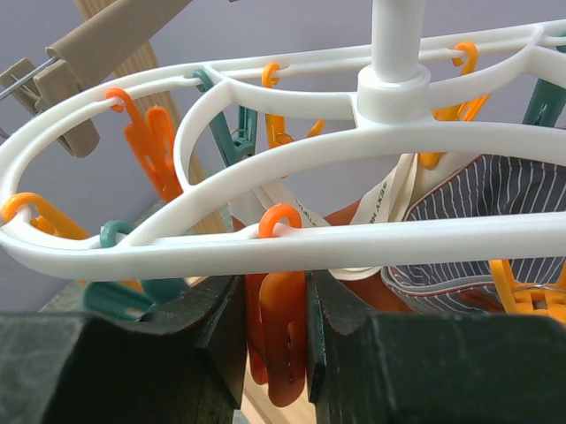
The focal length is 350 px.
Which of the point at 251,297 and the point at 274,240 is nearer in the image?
the point at 274,240

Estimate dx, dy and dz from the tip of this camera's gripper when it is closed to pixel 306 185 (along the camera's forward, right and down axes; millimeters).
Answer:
(538, 38, -66)

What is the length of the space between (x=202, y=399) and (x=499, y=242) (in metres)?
0.079

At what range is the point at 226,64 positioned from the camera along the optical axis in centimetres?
17.6

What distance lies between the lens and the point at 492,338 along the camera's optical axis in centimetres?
3.2

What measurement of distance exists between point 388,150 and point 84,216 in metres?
0.773

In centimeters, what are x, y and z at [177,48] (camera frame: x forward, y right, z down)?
(63.3, -20.7, -29.8)

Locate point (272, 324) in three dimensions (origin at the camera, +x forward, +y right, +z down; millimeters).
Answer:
(111, -5, 36)

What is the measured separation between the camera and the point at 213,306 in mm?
82

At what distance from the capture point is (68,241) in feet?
0.344

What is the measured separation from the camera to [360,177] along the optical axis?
576mm

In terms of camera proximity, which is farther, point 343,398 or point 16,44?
point 16,44

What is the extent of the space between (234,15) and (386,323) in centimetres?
55.8

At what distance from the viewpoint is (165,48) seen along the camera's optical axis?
2.146 ft

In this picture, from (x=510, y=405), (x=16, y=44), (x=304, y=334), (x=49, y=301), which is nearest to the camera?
(x=510, y=405)

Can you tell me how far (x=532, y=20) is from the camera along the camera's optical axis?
1.006 ft

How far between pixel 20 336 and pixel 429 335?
0.039 meters

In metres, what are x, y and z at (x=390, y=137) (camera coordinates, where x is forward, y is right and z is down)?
(0.117, 0.034, -0.025)

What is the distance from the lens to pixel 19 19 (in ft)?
1.803

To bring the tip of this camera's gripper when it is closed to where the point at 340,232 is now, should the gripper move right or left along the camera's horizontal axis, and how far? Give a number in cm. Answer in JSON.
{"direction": "right", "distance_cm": 1.9}

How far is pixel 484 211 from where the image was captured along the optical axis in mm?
208

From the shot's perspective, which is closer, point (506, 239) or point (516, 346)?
point (516, 346)

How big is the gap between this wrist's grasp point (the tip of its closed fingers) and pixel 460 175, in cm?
12.6

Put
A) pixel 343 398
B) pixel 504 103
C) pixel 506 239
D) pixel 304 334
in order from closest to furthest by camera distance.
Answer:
pixel 343 398
pixel 506 239
pixel 304 334
pixel 504 103

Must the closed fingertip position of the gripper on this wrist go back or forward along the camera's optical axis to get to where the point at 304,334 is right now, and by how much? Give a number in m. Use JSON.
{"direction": "back", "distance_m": 0.036}

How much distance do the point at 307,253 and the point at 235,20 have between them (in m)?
0.510

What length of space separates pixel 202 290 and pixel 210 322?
0.86 inches
